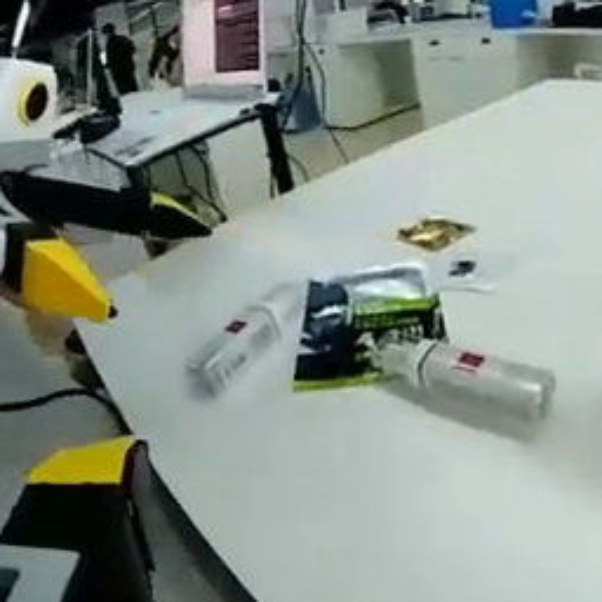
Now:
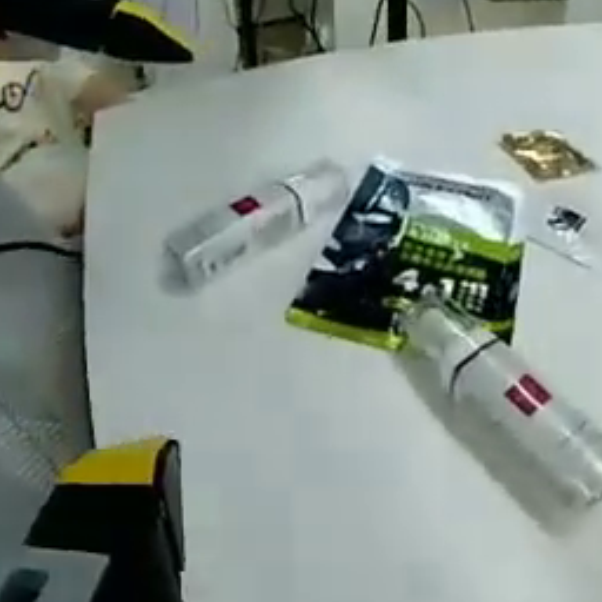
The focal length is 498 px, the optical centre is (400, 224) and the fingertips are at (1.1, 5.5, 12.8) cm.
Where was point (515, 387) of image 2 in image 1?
[459, 361]
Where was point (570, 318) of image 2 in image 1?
[485, 323]
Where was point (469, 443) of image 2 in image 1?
[445, 412]
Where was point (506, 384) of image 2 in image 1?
[451, 365]
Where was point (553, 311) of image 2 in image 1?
[473, 320]
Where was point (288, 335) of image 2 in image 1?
[296, 398]
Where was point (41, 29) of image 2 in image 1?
[96, 221]
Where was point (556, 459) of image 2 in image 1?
[502, 392]
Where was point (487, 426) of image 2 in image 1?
[453, 393]
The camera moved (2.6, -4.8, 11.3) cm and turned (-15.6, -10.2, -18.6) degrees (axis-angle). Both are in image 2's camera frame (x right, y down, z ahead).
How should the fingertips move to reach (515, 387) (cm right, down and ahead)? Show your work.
Match in image 1: (459, 361)
Lens distortion: small
With the camera's turn undone = (459, 361) rotated by (15.6, 10.2, 18.6) degrees = (521, 252)
Parallax in y = 252 - 387 = -135 px
Pixels from centre = 252 - 224 = 28 px
Depth = (focal length × move down - pixels from centre × move ahead) / parallax = (498 × (-4.8) - 28 × 11.3) / (-135) = (-2390.4 - 316.4) / (-135) = -2706.8 / (-135) = 20.1 cm
Right of the camera ≈ 5.0 cm
Down from the camera ≈ 7.0 cm
Offset = (right, down, depth) - fingertips = (5.0, 7.0, 20.1) - (1.1, 5.5, 12.8) = (3.9, 1.5, 7.3) cm
Between the fingers? no
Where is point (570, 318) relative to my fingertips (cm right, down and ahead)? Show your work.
Match in image 1: (485, 323)
Lens distortion: small
With the camera's turn undone = (485, 323) rotated by (15.6, 10.2, 18.6) degrees = (560, 226)
Parallax in y = 226 - 318 = -92 px
Pixels from centre = 226 - 224 = 2 px
Depth = (focal length × move down - pixels from centre × move ahead) / parallax = (498 × (-4.8) - 2 × 11.3) / (-92) = (-2390.4 - 22.6) / (-92) = -2413 / (-92) = 26.2 cm
Right of the camera ≈ 9.5 cm
Down from the camera ≈ 5.3 cm
Offset = (right, down, depth) - fingertips = (9.5, 5.3, 26.2) - (1.1, 5.5, 12.8) = (8.4, -0.2, 13.4) cm
Between the fingers? no
